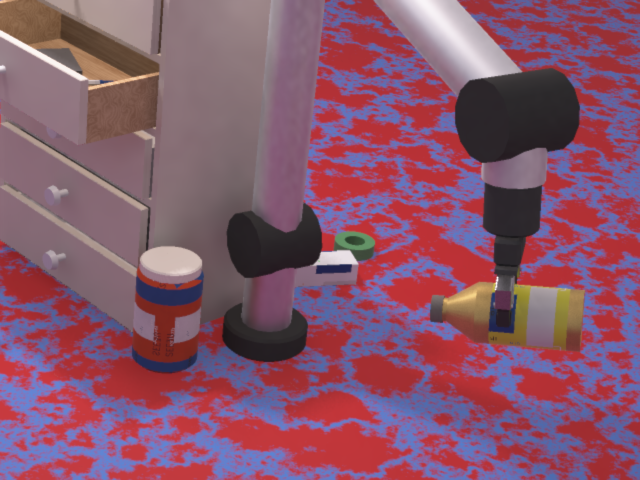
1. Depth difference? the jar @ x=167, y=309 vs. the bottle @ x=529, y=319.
0.34 metres
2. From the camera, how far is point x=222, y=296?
2.21 metres
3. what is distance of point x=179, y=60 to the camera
1.98 metres
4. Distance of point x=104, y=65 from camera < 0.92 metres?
no
